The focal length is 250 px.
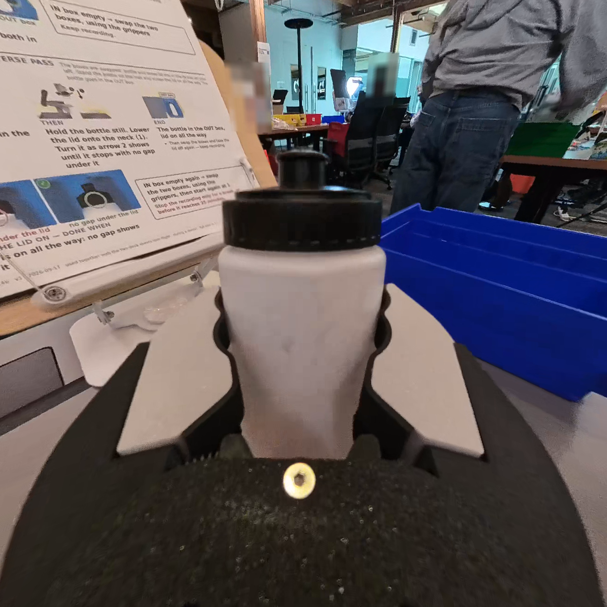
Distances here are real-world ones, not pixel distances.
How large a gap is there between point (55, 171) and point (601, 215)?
3.971 meters

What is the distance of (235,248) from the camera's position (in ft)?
0.280

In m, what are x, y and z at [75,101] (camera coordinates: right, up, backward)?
(-0.196, 0.173, -0.219)

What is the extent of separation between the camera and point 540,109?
1.314 m

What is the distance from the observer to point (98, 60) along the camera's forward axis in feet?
0.760

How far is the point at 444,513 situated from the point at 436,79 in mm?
1405

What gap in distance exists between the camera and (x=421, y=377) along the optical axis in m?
0.075

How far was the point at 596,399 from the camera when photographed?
25.5 cm

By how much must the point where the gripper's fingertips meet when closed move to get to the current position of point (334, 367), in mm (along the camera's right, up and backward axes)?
(13, -34, 48)

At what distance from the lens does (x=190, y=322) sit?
9.6 centimetres

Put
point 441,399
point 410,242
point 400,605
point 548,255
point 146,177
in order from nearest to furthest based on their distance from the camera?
point 400,605
point 441,399
point 146,177
point 548,255
point 410,242

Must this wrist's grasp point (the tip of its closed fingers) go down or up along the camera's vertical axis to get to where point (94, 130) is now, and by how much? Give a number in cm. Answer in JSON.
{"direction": "up", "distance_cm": 14.4}

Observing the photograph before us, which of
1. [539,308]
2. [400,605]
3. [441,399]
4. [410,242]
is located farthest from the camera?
[410,242]

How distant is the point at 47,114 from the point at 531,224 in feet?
1.820

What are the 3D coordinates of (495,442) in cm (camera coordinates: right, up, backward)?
(4.5, -3.2, -5.9)

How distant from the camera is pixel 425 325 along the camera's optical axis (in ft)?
0.312

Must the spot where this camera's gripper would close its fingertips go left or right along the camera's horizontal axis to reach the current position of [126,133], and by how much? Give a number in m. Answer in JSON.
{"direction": "left", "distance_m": 0.166}

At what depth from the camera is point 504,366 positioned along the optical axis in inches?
11.07

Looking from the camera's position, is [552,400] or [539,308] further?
[552,400]

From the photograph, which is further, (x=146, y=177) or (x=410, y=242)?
(x=410, y=242)

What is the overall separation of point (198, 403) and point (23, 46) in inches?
12.99

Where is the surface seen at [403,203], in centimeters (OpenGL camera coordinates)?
(51.7, 51.7, -131.3)

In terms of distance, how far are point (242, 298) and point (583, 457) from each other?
31.3 cm

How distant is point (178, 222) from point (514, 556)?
300 mm

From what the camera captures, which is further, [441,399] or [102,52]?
[102,52]

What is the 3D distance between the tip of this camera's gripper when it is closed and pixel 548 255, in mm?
414

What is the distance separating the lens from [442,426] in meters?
0.062
